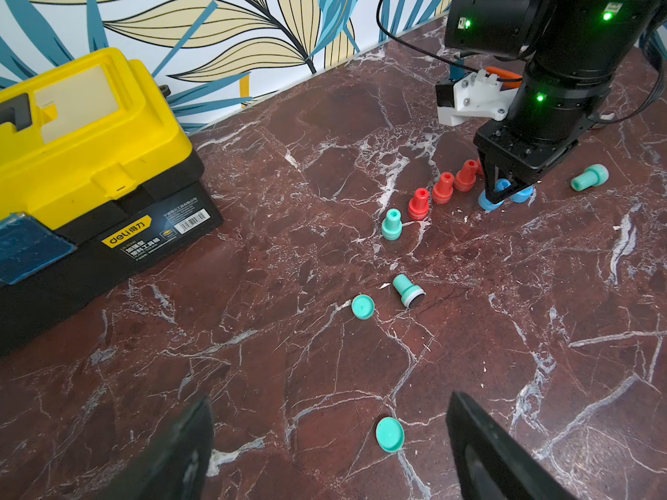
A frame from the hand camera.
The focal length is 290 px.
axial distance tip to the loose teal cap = 10.7 centimetres.
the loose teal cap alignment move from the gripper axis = Right by 5.7 centimetres / down by 19.5 centimetres.
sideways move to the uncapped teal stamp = Right by 8.8 centimetres.
